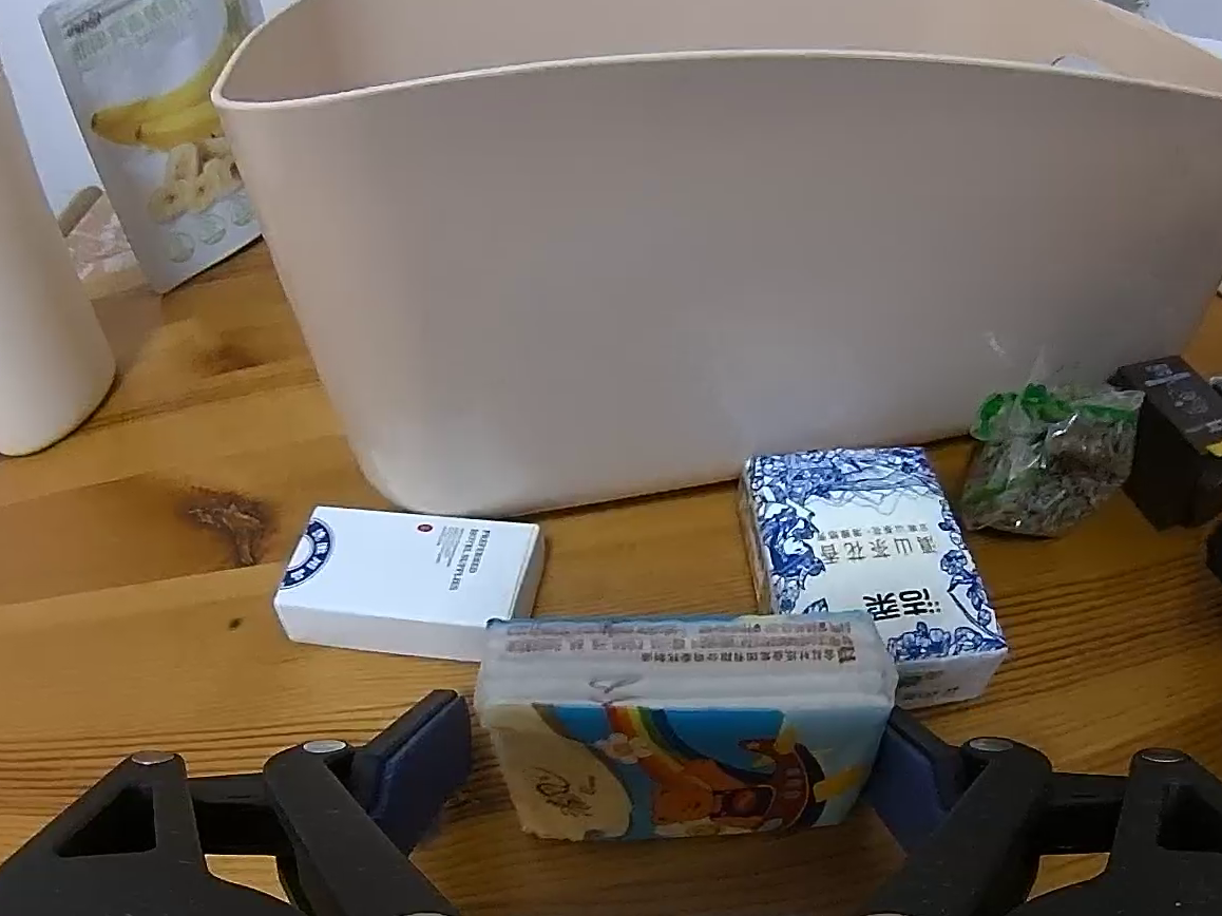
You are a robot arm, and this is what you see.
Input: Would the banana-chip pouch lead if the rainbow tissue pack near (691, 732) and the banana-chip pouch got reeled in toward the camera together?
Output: no
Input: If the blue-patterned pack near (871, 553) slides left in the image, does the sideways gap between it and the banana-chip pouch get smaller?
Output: yes
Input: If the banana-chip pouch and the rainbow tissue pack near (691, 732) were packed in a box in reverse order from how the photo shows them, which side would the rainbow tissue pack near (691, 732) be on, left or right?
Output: left
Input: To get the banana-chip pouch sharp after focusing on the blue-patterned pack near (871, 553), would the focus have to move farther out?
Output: yes
